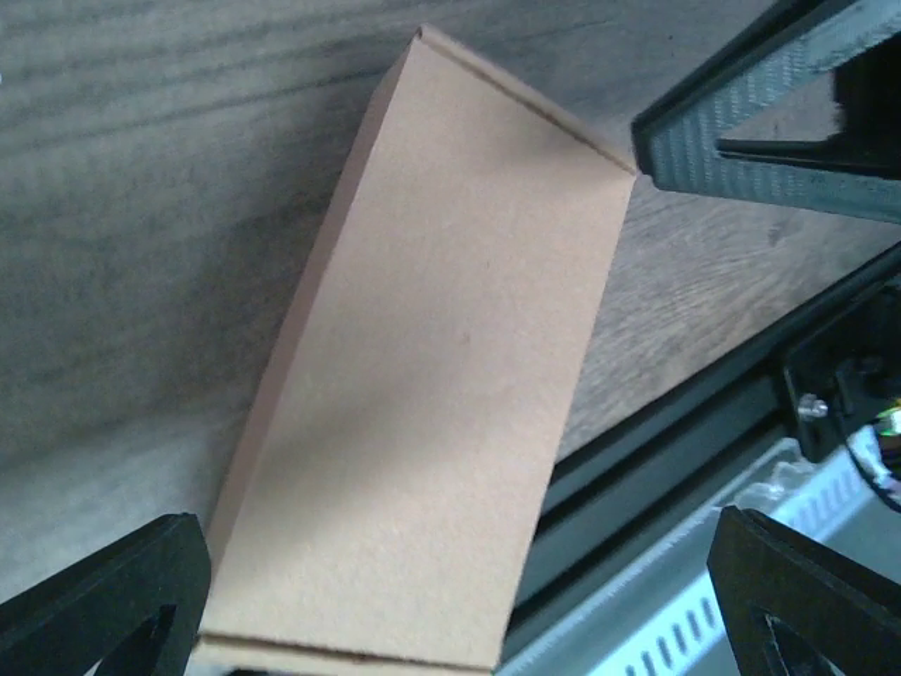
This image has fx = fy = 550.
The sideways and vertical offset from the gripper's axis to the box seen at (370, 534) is 2.5 centimeters left and 4.2 centimeters down.
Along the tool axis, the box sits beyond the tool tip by 4.6 centimeters.
